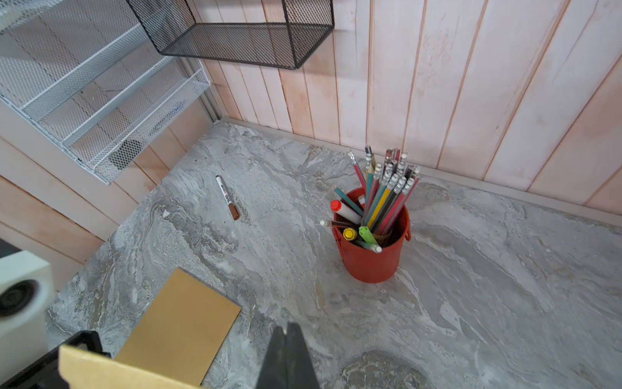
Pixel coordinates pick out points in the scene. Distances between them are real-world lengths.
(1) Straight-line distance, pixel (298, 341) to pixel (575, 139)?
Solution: 50.5cm.
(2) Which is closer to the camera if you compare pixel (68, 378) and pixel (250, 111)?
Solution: Pixel (68, 378).
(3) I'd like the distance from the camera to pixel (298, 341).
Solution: 8.2cm.
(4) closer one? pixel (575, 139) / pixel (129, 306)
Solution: Pixel (575, 139).
